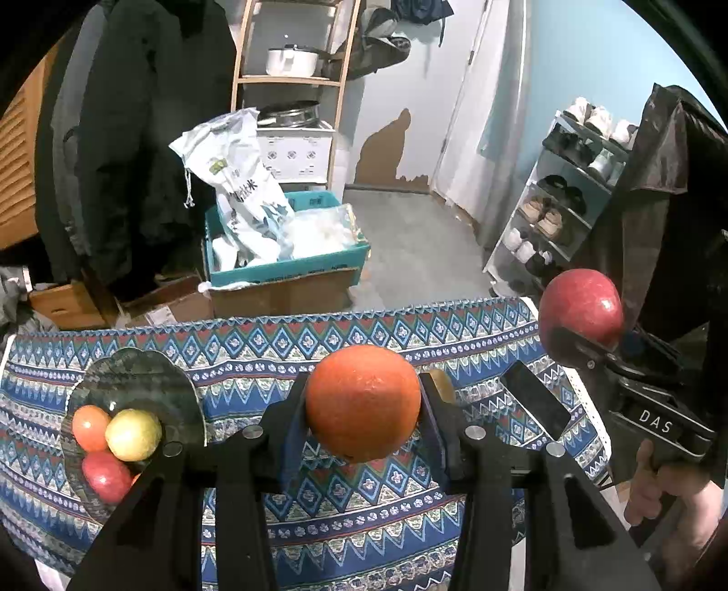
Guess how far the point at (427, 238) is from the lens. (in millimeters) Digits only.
1414
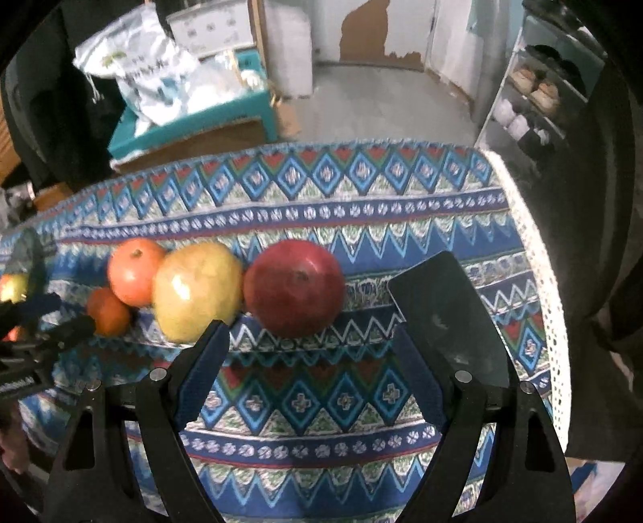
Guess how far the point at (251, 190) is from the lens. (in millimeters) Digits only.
230
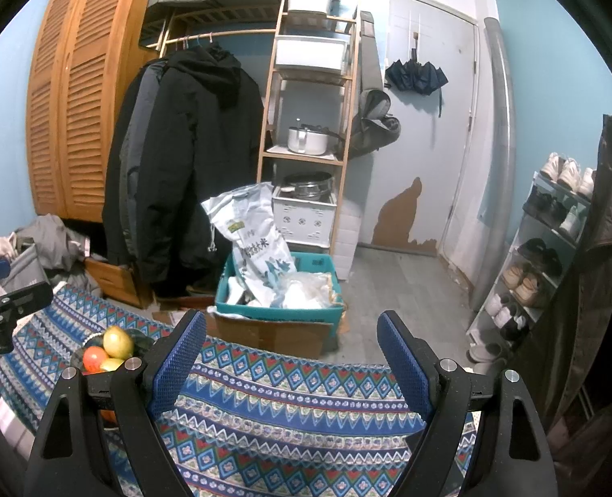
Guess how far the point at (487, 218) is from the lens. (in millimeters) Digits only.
1335
